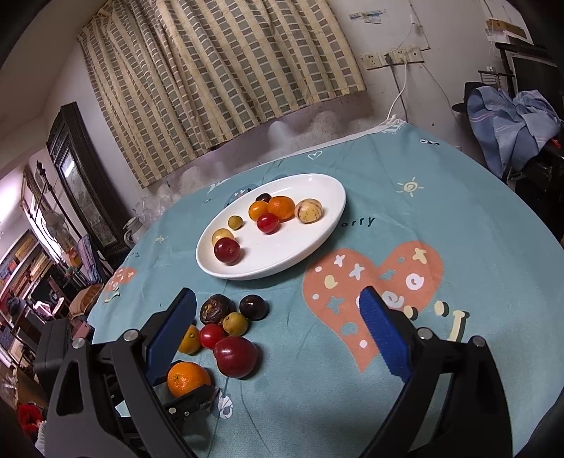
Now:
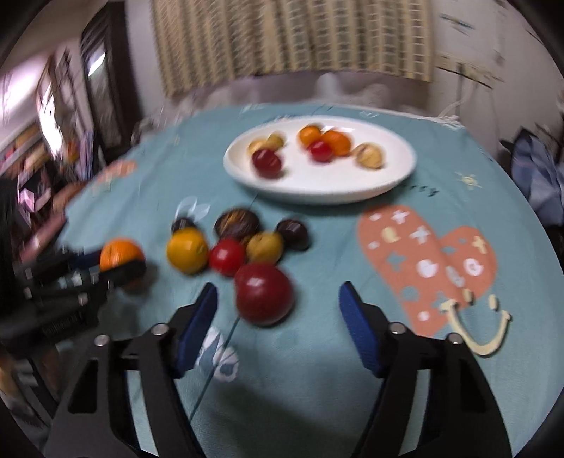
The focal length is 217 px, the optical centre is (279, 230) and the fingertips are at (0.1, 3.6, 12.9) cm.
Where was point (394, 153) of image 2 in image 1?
[329, 197]
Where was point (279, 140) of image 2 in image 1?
[236, 222]
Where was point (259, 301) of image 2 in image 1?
[232, 363]
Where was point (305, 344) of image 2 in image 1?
[273, 384]
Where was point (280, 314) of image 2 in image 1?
[249, 368]
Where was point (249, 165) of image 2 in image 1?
[215, 256]
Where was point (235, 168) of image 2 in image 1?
[204, 263]
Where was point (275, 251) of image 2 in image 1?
[240, 325]
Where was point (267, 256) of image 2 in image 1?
[236, 330]
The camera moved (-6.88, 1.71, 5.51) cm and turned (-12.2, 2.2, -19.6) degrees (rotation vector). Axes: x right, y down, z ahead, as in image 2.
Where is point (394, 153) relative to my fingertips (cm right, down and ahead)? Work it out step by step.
Same point in image 1: (329, 197)
Lens distortion: too large to triangulate
Depth by eye ≈ 26.1 cm
Right of the camera ≈ 16.3 cm
Down from the camera ≈ -10.9 cm
Offset = (right, down, depth) - fingertips = (16.3, -10.9, 26.1) - (0.1, 3.6, 12.9) = (16.2, -14.5, 13.2) cm
Is that point where the fingertips would close? no
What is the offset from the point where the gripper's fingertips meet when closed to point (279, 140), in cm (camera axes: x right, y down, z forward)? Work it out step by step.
Same point in image 1: (236, 222)
Lens distortion: small
With the camera's turn undone = (236, 222) rotated by (12.2, -2.2, 19.6) degrees = (239, 159)
Disparity in x = 239 - 279 = -40 px
Pixels from centre = 239 - 279 = -40 px
Depth = (focal length × move right - pixels from centre × move ahead) / disparity = (217 × (-6.88) - (-40) × 5.51) / (-40) = (-1492.96 - (-220.4)) / (-40) = -1272.56 / (-40) = 31.8 cm
Right of the camera ≈ 0.1 cm
Down from the camera ≈ -14.0 cm
Offset = (right, down, depth) - fingertips = (0.1, -14.0, 31.8) - (0.1, 3.6, 12.9) = (0.0, -17.6, 18.9) cm
Is that point where the fingertips would close? no
